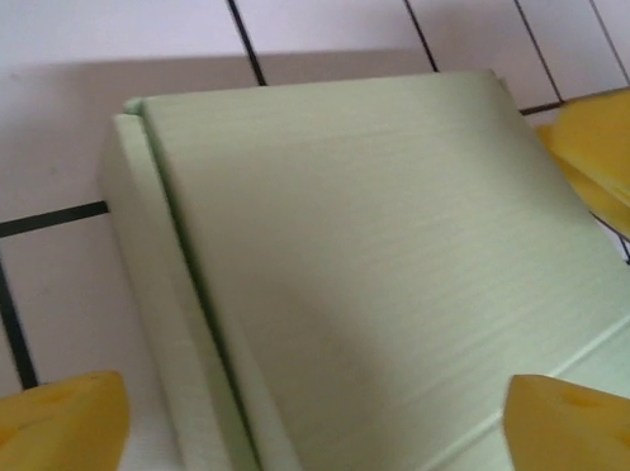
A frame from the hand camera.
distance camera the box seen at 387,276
5.1 in
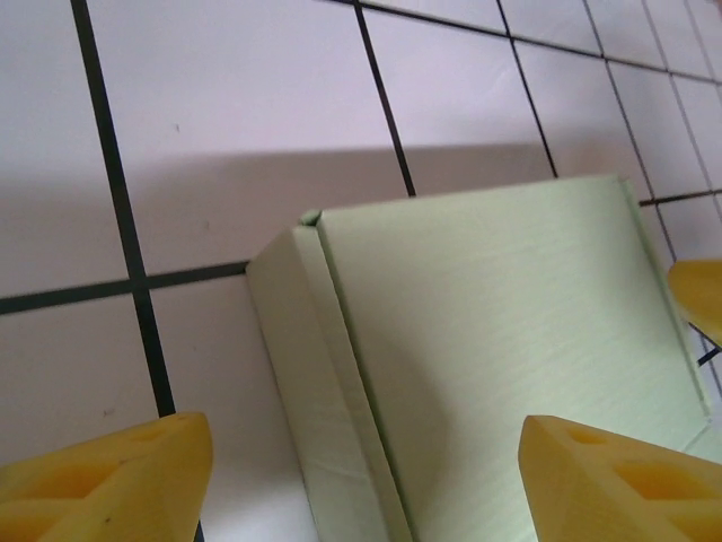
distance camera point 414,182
6.8 in
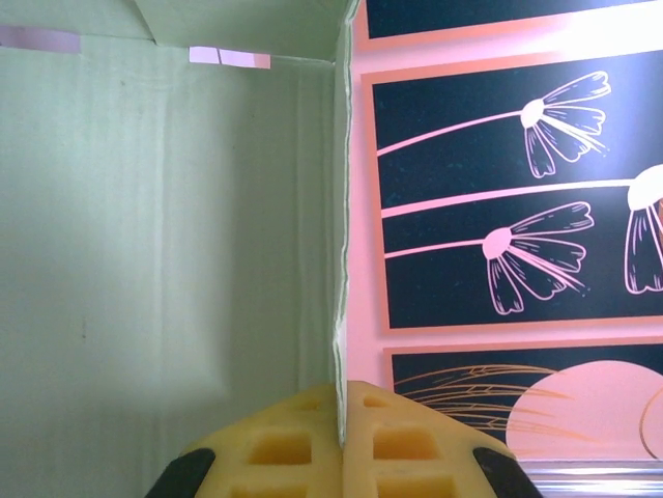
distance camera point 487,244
19.4 in
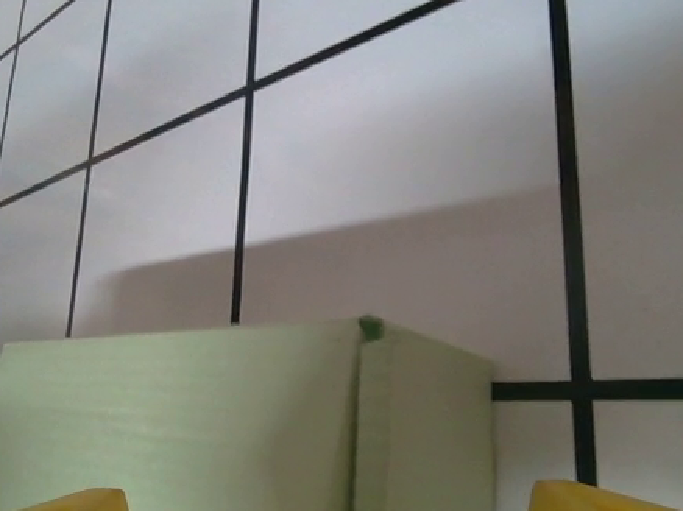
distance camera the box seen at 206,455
4.5 in
